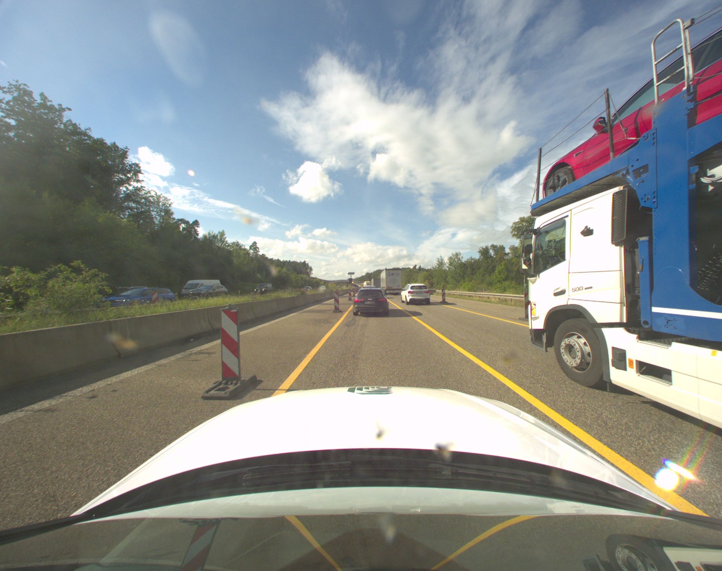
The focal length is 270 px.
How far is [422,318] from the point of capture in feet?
40.3

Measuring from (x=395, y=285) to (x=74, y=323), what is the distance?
38.1 meters

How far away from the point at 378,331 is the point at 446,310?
26.0 ft

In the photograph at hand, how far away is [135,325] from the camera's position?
6.58 metres

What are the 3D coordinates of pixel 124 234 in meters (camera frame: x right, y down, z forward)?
(-26.62, -5.43, 29.76)

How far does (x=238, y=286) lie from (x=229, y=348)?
196 ft

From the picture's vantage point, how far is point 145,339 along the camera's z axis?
6.76 meters

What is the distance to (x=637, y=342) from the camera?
10.0 feet

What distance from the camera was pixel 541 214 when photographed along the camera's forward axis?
5.20 m

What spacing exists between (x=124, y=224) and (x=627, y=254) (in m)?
40.0

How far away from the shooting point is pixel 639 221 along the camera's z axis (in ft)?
10.2

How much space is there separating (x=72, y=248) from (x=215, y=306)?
22813mm

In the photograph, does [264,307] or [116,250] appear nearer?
[264,307]

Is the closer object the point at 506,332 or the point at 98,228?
the point at 506,332

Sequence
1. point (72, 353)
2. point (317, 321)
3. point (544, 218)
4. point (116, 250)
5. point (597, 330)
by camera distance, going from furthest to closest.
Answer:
point (116, 250) > point (317, 321) > point (72, 353) > point (544, 218) > point (597, 330)

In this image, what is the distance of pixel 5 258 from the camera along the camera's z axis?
18.7 metres

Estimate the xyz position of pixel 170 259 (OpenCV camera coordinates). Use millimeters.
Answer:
(-27343, -3284, 37731)

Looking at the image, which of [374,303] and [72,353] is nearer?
[72,353]

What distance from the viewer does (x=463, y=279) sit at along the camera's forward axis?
220 ft

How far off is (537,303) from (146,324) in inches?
356

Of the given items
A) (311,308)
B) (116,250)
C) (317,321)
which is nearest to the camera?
(317,321)

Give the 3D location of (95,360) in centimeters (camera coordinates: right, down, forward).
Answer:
(-545, 153, 545)

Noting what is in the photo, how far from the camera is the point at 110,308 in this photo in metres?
7.14
